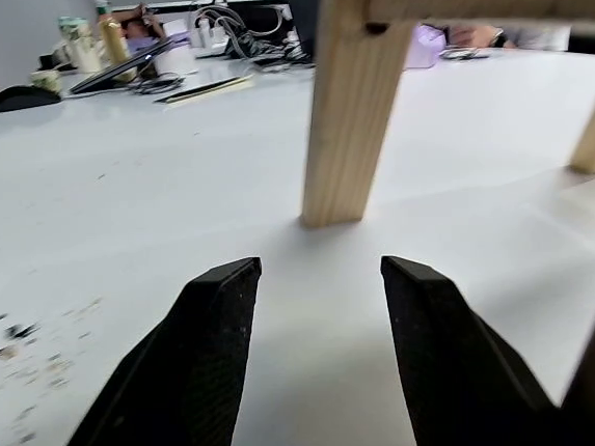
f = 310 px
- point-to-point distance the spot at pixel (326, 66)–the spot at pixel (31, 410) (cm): 18.4
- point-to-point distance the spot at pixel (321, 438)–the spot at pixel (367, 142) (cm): 14.5
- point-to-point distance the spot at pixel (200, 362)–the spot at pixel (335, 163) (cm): 14.3
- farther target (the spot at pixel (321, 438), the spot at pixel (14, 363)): spot at pixel (14, 363)
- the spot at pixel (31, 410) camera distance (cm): 11.2
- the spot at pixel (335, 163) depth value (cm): 18.3
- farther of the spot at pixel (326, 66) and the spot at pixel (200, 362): spot at pixel (326, 66)
